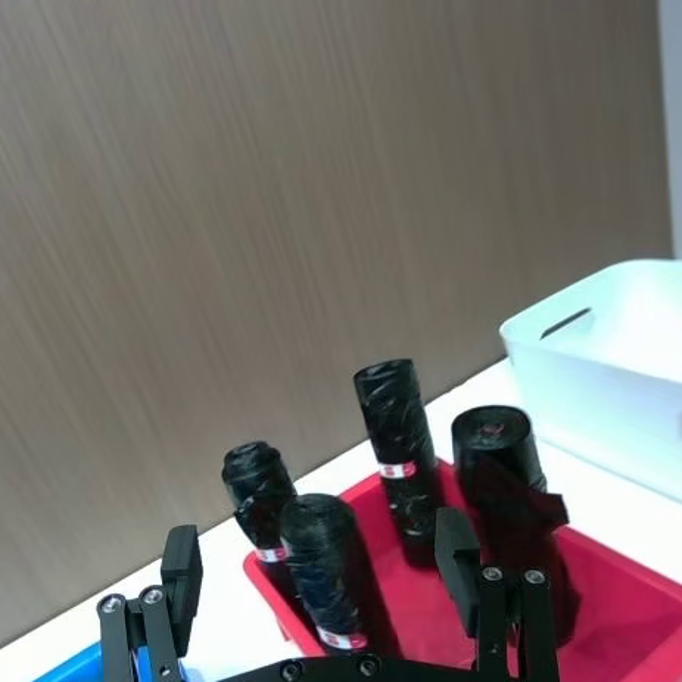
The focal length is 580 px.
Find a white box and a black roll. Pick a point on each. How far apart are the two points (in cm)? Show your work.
White box: at (617, 371), depth ≈ 42.8 cm
Black roll: at (329, 560), depth ≈ 28.7 cm
Offset in the image plane ≈ 23.9 cm
Depth offset = 42.8 - 28.7 = 14.1 cm
Total distance = √(offset in the image plane² + depth offset²) = √(23.9² + 14.1²) = 27.7 cm
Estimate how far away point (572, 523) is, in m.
0.457
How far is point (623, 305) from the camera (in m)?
0.602
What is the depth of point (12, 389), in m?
0.494
